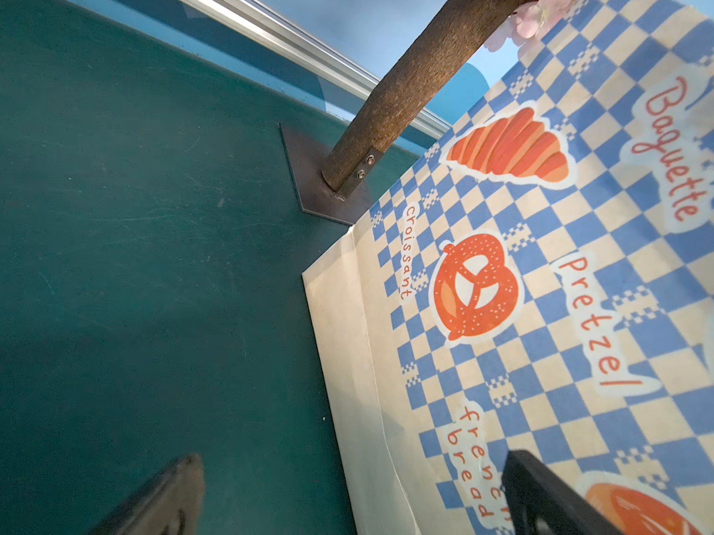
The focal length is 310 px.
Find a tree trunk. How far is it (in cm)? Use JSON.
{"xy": [474, 12], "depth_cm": 27.5}
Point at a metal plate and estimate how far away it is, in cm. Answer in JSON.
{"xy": [306, 152], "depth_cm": 40.5}
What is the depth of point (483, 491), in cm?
14.4
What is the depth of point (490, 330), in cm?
15.3
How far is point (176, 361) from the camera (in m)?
0.200
